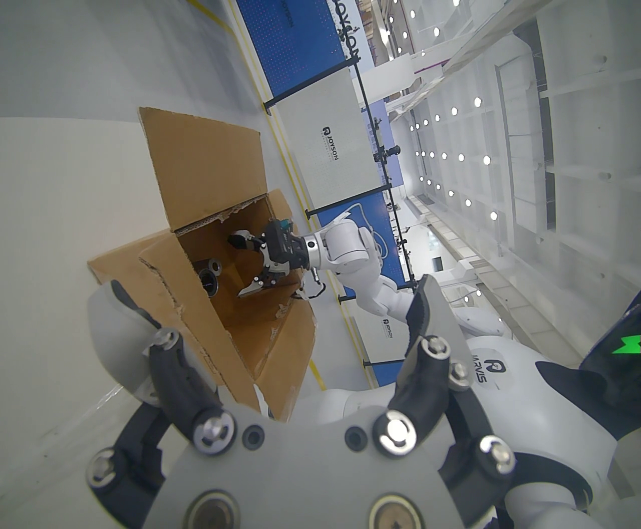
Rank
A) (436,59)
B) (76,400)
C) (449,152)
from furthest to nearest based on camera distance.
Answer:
(449,152) → (436,59) → (76,400)

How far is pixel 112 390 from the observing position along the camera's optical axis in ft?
0.954

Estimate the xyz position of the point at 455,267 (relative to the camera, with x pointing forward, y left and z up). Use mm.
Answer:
(6463, -4078, 43)

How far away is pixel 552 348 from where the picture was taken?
433.1cm

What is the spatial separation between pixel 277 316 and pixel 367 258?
21.5 cm

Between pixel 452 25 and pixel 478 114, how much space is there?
188.1 centimetres

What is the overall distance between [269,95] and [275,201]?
293.7 centimetres

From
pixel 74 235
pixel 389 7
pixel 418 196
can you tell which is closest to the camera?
pixel 74 235

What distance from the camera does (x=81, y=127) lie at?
0.331 meters

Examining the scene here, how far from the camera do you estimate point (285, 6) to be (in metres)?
2.304

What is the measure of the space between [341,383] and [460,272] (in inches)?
203.42

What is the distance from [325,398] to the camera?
620 millimetres

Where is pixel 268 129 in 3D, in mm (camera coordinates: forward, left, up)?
(2776, 446, 1632)

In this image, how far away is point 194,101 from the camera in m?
1.599

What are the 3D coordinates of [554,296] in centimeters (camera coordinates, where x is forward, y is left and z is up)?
(453.0, -500.5, -56.2)

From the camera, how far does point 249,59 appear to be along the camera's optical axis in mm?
2622

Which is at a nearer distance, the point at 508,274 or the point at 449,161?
the point at 508,274

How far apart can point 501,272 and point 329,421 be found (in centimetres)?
715.1

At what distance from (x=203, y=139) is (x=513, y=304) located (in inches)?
278.03

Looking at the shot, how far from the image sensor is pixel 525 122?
419.9 centimetres

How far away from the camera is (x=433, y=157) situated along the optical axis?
23.246 feet

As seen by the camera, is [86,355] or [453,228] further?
[453,228]
